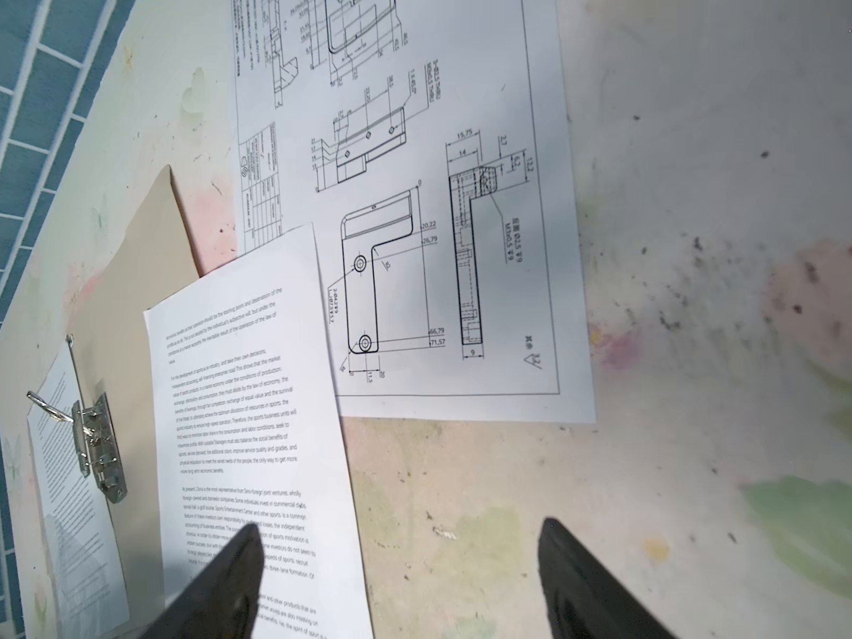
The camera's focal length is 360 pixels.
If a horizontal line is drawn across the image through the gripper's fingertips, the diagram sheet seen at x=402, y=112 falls above it.
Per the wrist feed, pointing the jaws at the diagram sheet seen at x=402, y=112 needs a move up.
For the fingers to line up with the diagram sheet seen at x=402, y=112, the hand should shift 7 mm right.
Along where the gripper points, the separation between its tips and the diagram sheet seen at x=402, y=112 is 144 mm.
